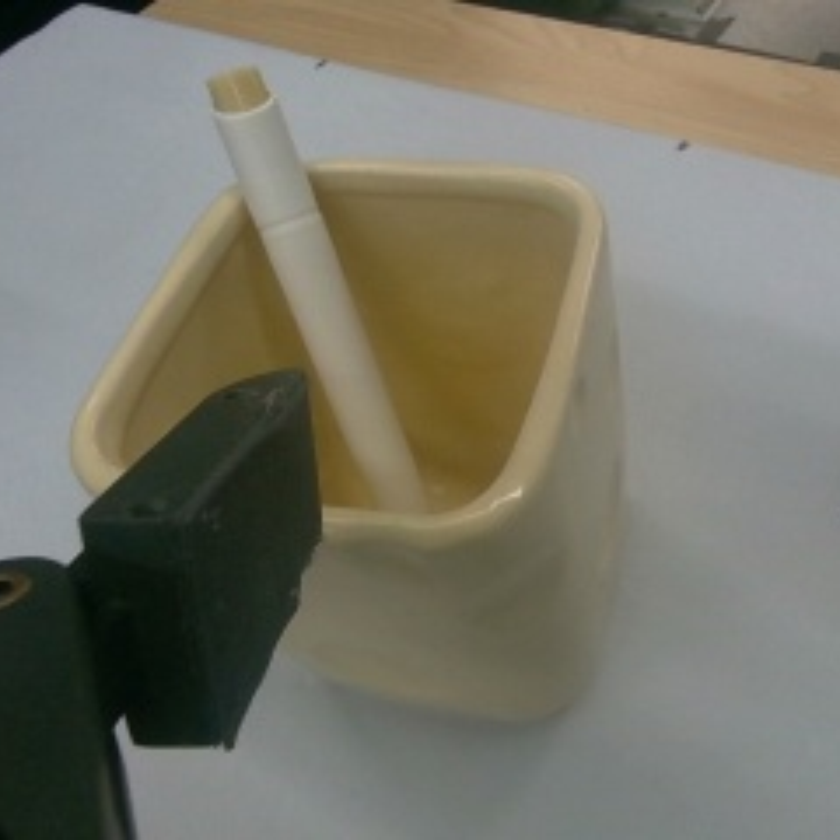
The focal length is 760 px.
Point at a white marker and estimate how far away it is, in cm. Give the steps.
Position in the image: (246, 110)
Edge pixels: (293, 303), (345, 283)
Size in pixels = √((345 - 293)² + (303 - 283)²) = 56 px
Actual size ≈ 1.1 cm
Distance = focal length · actual size / size in pixels = 760 · 1.1 / 56 = 14.9 cm
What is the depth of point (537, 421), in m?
0.11
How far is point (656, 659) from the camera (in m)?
0.20
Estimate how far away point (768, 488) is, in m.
0.22
